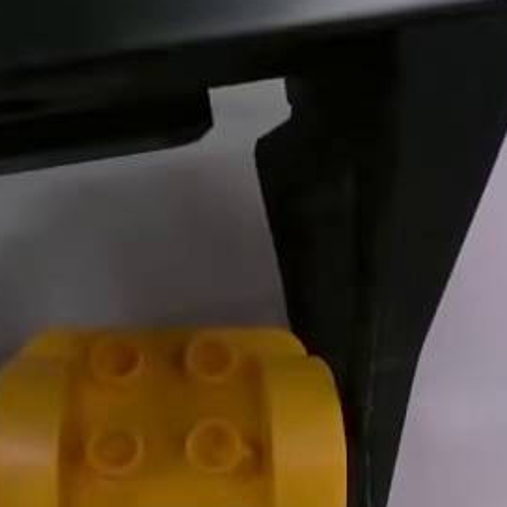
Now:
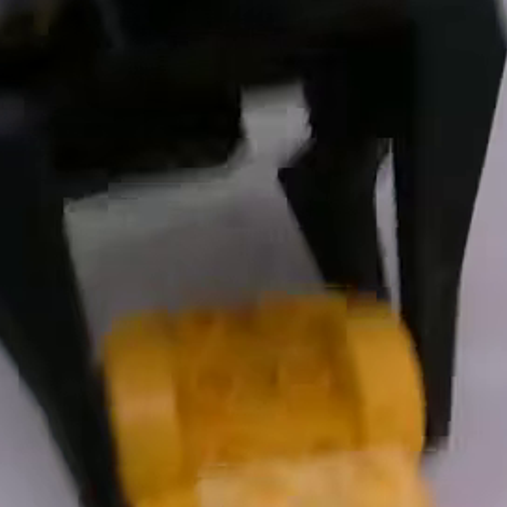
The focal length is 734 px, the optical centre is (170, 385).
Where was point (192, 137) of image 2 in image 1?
[129, 122]
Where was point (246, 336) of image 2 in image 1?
[170, 379]
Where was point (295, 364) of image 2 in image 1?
[220, 423]
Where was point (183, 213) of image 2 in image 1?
[156, 154]
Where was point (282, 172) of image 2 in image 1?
[256, 147]
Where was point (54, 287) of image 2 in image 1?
out of view
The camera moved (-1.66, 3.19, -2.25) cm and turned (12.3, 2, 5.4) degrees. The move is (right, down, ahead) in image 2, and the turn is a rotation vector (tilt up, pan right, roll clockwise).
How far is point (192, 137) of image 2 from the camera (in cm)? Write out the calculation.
Match in image 1: (129, 122)
Lens distortion: small
With the camera's turn undone = (129, 122) rotated by (-12.3, -2, -5.4) degrees = (90, 295)
Parallax in y = 295 - 137 = 158 px
Pixels from centre = 295 - 385 = -90 px
Depth = (focal length × move down - pixels from centre × move ahead) / parallax = (734 × 3.19 - (-90) × (-2.25)) / 158 = (2341.46 - 202.5) / 158 = 2138.96 / 158 = 13.5 cm
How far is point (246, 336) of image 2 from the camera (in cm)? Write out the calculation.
Match in image 1: (170, 379)
Lens distortion: small
With the camera's turn undone = (170, 379) rotated by (-12.3, -2, -5.4) degrees = (151, 540)
Parallax in y = 540 - 336 = 204 px
Pixels from centre = 540 - 385 = 155 px
Depth = (focal length × move down - pixels from centre × move ahead) / parallax = (734 × 3.19 - 155 × (-2.25)) / 204 = (2341.46 - (-348.75)) / 204 = 2690.21 / 204 = 13.2 cm
